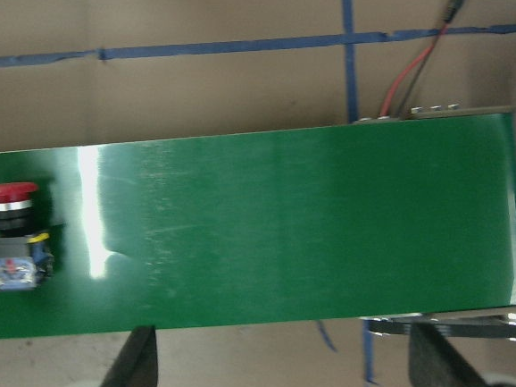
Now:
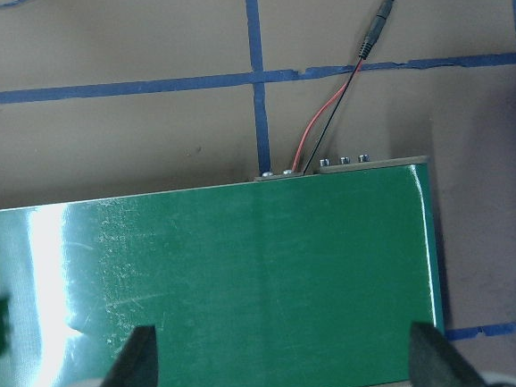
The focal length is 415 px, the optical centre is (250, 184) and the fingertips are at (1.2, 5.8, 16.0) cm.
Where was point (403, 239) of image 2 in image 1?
[486, 182]
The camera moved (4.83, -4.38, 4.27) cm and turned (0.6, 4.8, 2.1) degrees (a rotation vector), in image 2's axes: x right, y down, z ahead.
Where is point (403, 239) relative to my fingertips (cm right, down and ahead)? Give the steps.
Same point in image 1: (486, 182)
Lens distortion: small
Without the rotation = (486, 182) rotated by (-0.6, -4.8, -2.1) degrees = (442, 179)
Disparity in y = 179 - 239 = -60 px
Pixels from centre = 179 - 184 = -5 px
Depth = (focal length * move down - pixels from centre * move ahead) / disparity = (415 * (-4.38) - (-5) * 4.27) / (-60) = (-1817.7 - (-21.35)) / (-60) = -1796.35 / (-60) = 29.9 cm
Right of the camera = (x - centre x) * depth / focal length = (403 - 250) * 29.9 / 415 = 11.0 cm
Down from the camera = (y - centre y) * depth / focal length = (239 - 184) * 29.9 / 415 = 4.0 cm
From the fingertips = (right, down, depth) - fingertips = (11.0, 4.0, 29.9) - (1.2, 5.8, 16.0) = (9.8, -1.8, 13.9) cm
Between the fingers? no
